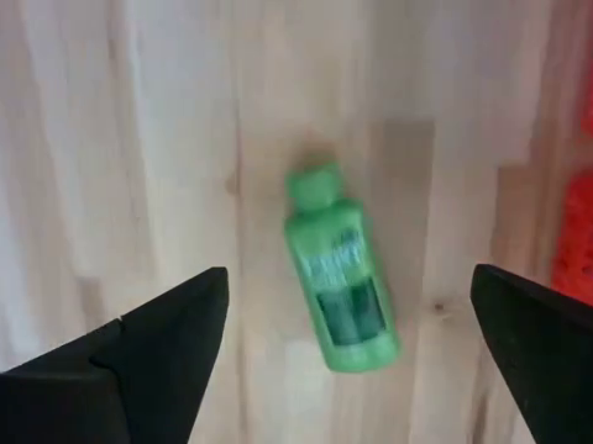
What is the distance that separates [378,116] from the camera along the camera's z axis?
17.7 centimetres

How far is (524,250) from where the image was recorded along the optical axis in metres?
0.188

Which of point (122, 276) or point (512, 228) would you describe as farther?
point (122, 276)

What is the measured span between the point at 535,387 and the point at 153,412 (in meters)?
0.074

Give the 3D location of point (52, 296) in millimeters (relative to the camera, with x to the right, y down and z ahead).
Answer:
(-127, 39, 218)

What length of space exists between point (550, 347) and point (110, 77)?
191 mm

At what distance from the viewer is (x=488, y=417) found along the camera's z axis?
0.220 metres

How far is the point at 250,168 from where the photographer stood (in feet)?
0.619

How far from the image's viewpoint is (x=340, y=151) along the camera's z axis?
183 mm

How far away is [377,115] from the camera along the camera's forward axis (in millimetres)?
176

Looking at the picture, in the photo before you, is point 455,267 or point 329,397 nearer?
point 455,267

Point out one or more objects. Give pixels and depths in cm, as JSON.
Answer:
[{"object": "green bottle", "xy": [342, 290], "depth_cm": 17.4}]

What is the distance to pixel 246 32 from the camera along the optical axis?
0.561 feet

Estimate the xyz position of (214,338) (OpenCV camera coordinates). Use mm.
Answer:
(-19, 28, 97)

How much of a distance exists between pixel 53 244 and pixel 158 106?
91 millimetres

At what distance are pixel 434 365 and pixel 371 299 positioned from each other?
0.233 feet

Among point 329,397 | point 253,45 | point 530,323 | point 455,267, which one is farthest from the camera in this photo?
point 329,397

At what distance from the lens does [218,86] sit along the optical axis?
0.179 metres
